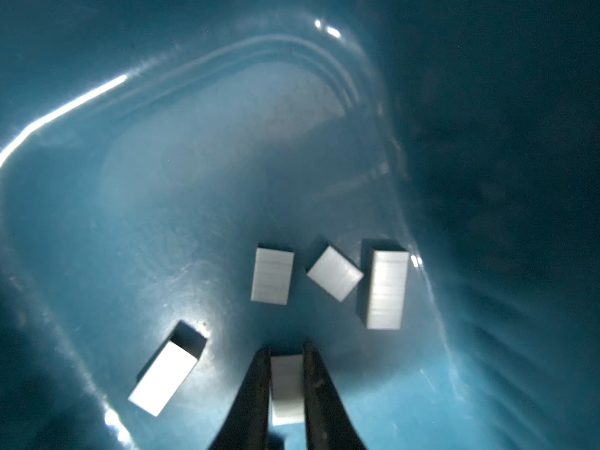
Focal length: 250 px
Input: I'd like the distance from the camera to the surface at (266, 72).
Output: About 7.6 cm from the camera.
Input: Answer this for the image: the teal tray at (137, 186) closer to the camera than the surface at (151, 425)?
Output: Yes.
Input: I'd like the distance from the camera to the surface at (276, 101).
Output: The camera is 7.7 cm from the surface at (276, 101).
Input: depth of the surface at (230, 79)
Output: Approximately 7.5 cm.
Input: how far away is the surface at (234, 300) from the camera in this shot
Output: Roughly 8.9 cm from the viewpoint.
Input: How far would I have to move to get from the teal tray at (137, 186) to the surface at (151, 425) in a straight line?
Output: My estimate is 8.9 cm.
